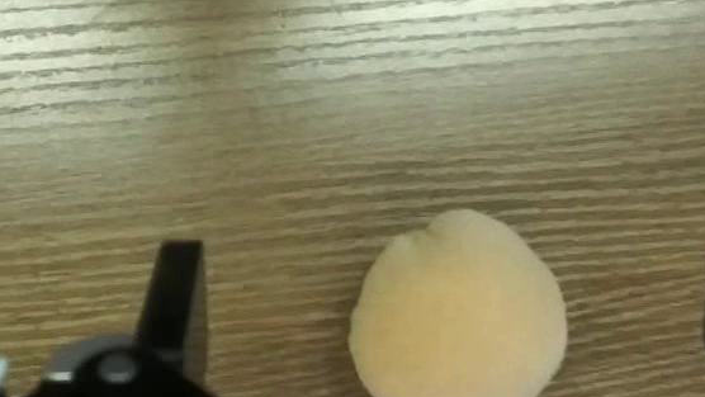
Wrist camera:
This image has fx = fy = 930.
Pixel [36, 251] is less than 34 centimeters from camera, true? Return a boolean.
True
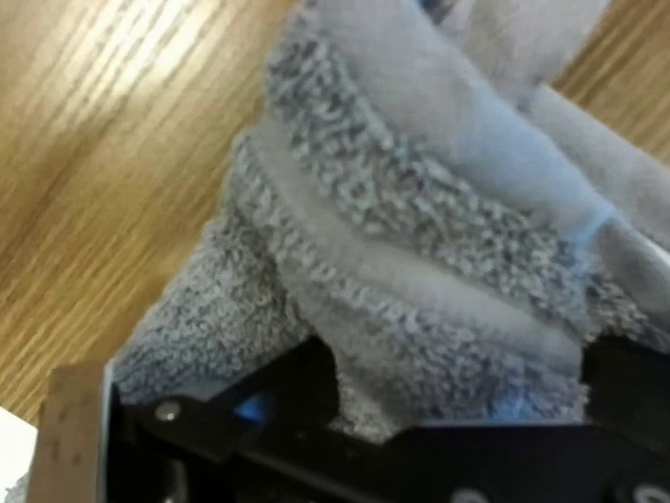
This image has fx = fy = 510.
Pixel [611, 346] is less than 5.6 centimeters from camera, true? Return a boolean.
False
